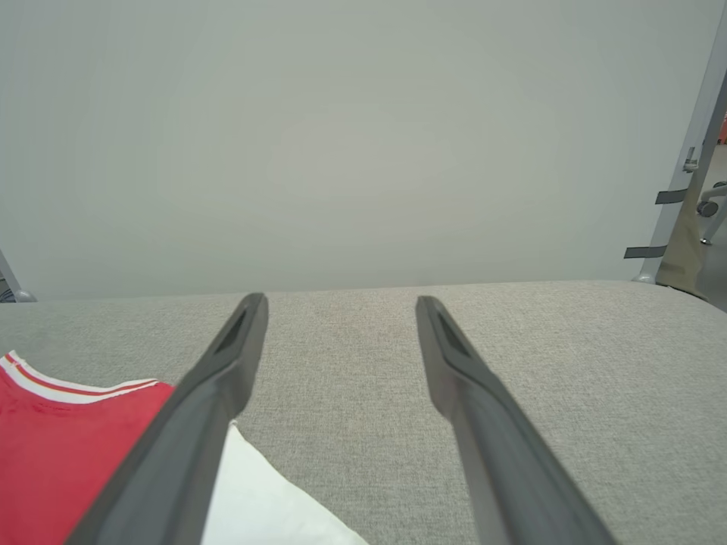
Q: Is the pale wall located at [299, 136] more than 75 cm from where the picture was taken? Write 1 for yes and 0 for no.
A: 0
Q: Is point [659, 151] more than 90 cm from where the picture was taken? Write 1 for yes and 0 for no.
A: 0
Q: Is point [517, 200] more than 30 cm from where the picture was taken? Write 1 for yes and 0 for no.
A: 1
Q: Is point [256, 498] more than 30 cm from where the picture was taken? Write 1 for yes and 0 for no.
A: 0
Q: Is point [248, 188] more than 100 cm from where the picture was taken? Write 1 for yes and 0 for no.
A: 0
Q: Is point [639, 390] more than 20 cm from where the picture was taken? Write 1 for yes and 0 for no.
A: 1
